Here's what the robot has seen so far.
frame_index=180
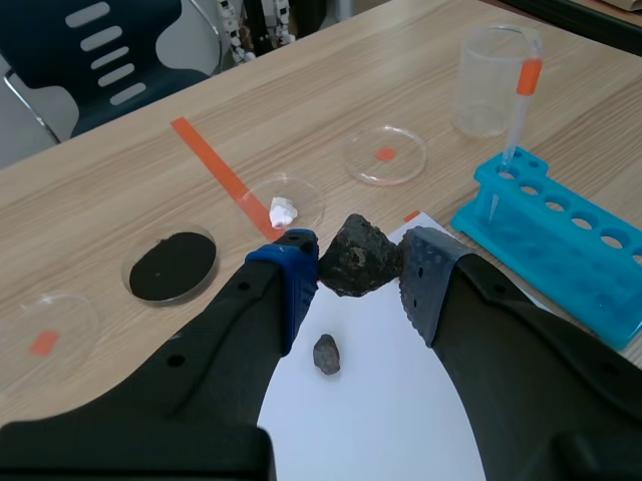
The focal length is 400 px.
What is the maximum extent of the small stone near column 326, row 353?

About 3.0 centimeters, I think.

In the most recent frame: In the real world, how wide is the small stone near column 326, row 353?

Maybe 1.9 centimeters.

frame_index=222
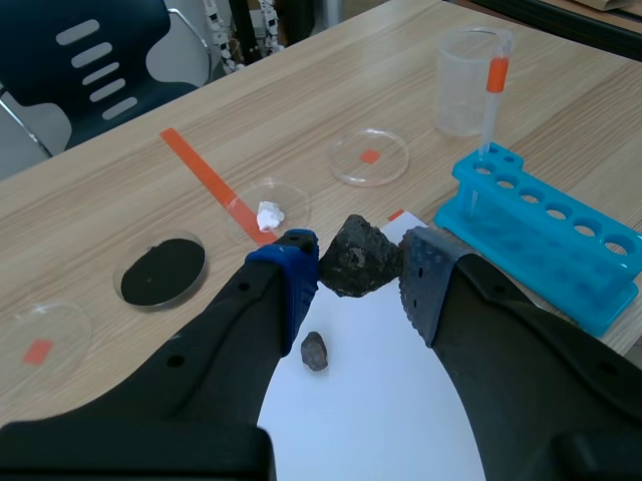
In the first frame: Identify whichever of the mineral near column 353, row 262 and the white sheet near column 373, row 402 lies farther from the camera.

The white sheet is deeper.

